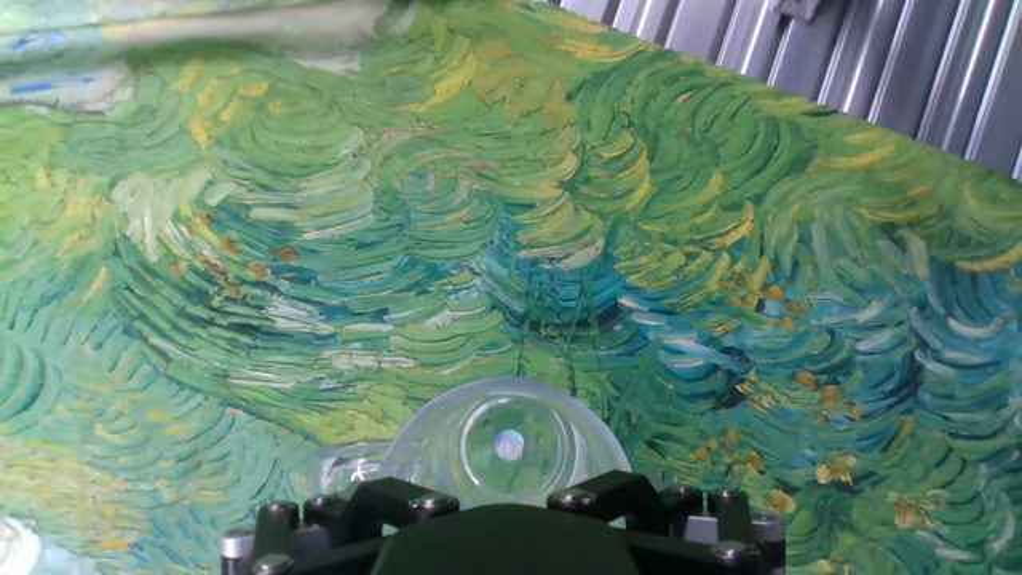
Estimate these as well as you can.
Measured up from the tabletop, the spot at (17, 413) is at 0 cm.
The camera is 50 cm above the tabletop.
